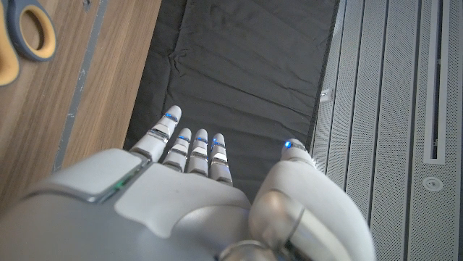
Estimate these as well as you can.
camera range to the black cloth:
77 centimeters
